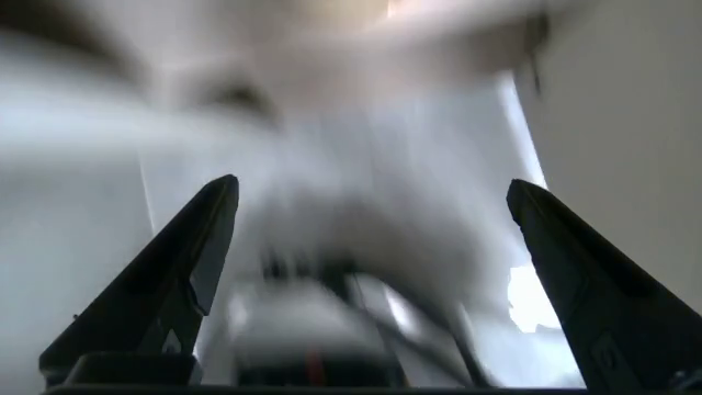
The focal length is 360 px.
Q: what is distance of the spot at pixel 263,225 to the camera
Reply in plain English.
A: About 0.812 m.
Q: Give the depth of the spot at pixel 233,333 relative to the camera. Reply in plain English.
A: Maybe 0.564 m.
Q: The spot at pixel 233,333 to the spot at pixel 445,146, how far? Reply in plain English.
A: approx 0.502 m
Q: How far apart are the spot at pixel 249,325 and the spot at pixel 78,304 in real space, point to point? Reply in plain English.
A: Looks like 0.383 m.
Q: Estimate depth: the spot at pixel 309,374. Reply in plain English.
A: The depth is 0.536 m.
Q: In this image, is the spot at pixel 249,325 over 0.4 m away from the camera? Answer yes or no.
A: yes
Q: What distance separates the spot at pixel 78,304 from the camera? Reply in plain English.
A: 0.683 m.
Q: Work out how far the spot at pixel 527,320 is from the spot at pixel 263,225. Reply in plain English.
A: About 0.578 m apart.
